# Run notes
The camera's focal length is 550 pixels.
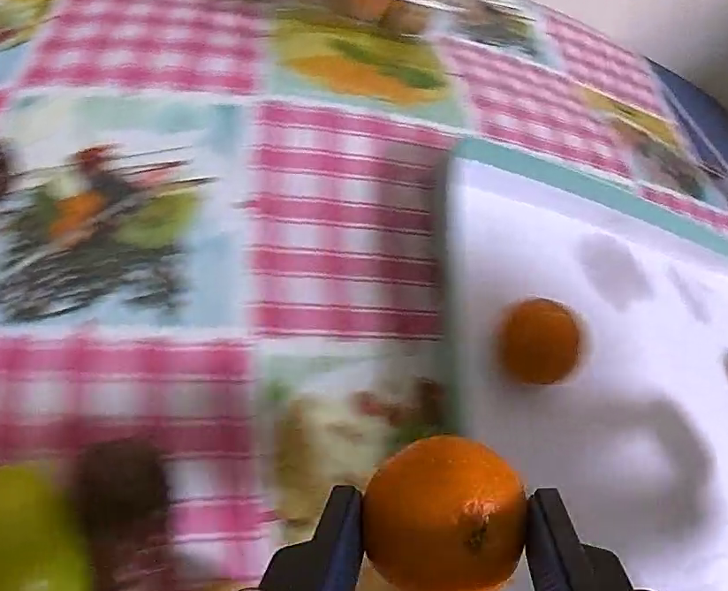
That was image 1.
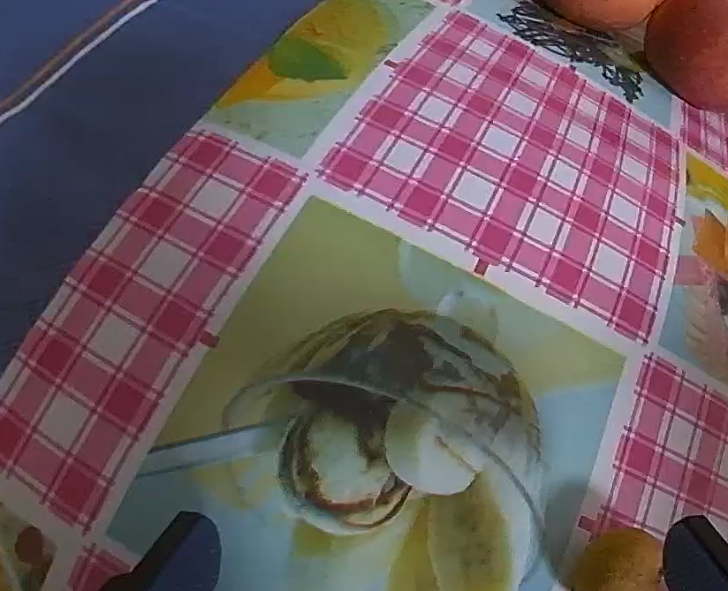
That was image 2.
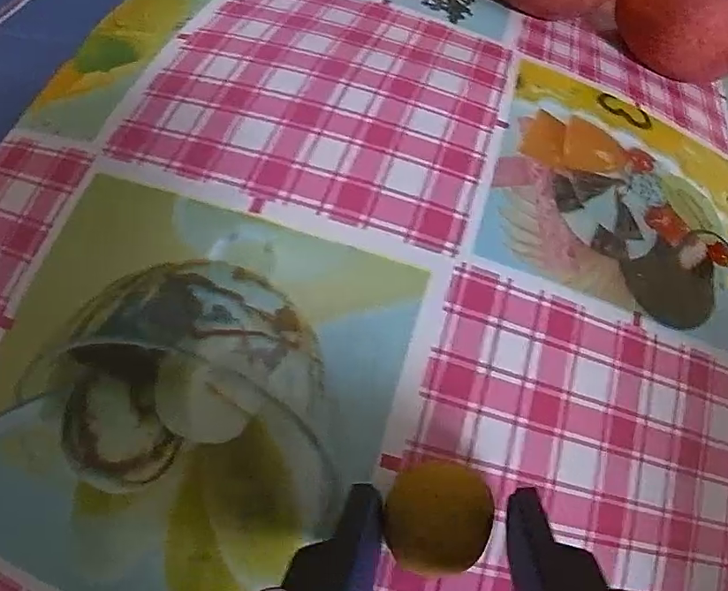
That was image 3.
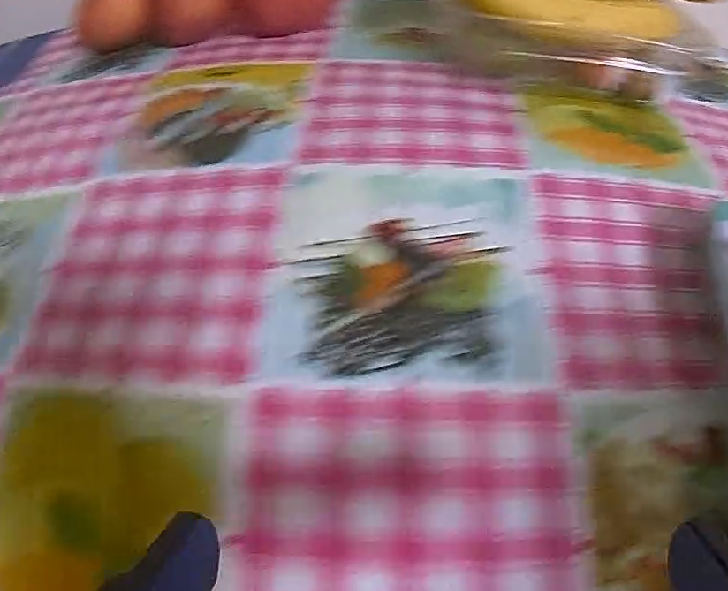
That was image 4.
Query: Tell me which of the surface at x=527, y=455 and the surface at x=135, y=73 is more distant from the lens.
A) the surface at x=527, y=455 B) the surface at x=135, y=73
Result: B) the surface at x=135, y=73
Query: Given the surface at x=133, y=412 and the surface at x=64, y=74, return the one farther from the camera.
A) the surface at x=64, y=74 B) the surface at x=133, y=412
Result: A) the surface at x=64, y=74
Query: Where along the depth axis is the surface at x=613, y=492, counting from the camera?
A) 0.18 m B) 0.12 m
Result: A) 0.18 m
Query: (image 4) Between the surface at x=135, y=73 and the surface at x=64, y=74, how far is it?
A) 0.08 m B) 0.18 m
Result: A) 0.08 m
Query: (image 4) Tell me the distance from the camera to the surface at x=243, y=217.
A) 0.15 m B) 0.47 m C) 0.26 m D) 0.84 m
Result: C) 0.26 m
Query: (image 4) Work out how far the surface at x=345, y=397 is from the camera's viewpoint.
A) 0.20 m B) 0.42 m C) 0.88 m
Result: A) 0.20 m
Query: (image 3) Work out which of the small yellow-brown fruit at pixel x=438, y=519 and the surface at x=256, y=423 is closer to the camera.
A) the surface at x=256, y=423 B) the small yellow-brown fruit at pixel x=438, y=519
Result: B) the small yellow-brown fruit at pixel x=438, y=519
